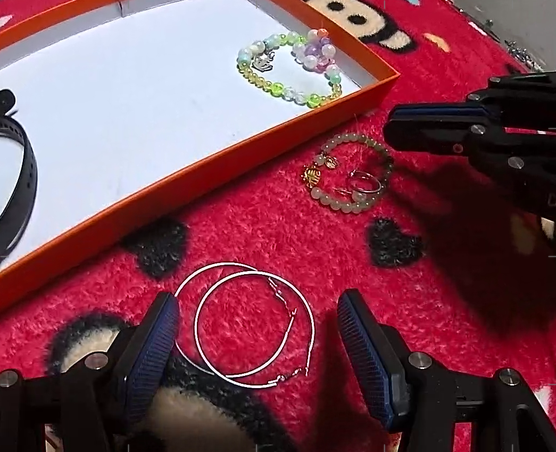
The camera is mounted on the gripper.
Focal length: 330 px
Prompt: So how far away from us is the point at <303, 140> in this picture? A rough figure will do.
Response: 17 cm

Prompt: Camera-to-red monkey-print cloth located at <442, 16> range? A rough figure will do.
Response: 32 cm

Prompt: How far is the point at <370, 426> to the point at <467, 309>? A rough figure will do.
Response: 8 cm

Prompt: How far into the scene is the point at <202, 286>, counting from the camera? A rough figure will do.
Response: 13 cm

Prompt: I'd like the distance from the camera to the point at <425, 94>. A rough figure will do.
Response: 23 cm

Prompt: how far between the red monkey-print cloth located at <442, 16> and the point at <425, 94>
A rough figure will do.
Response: 20 cm

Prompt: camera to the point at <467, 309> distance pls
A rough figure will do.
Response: 15 cm

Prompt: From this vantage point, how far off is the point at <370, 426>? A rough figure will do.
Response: 12 cm

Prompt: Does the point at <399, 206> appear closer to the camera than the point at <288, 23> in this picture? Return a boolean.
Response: True

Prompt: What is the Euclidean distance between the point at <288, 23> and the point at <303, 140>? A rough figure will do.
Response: 13 cm

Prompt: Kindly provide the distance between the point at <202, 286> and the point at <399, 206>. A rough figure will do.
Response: 11 cm

